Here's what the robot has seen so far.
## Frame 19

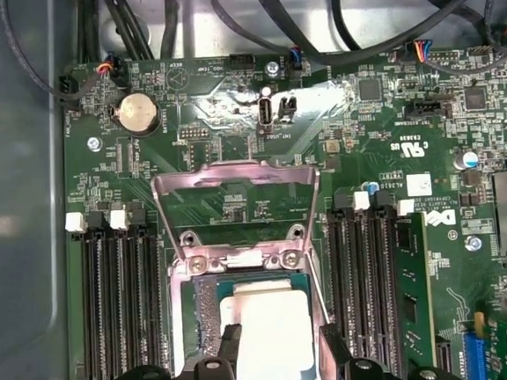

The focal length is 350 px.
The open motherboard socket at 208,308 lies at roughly 6.8 inches from the camera.
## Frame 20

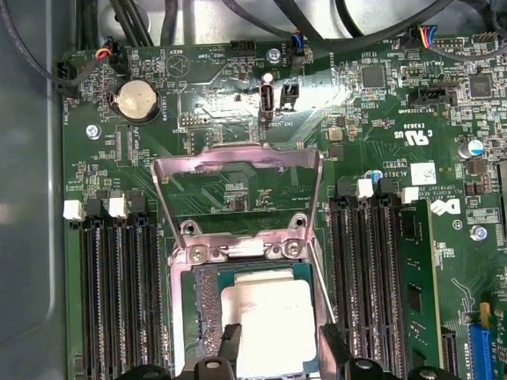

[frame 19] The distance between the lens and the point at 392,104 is 7.4 inches.
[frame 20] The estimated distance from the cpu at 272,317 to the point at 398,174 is 3.8 inches.
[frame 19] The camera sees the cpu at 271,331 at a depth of 6.6 inches.
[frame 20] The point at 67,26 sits 7.7 inches from the camera.
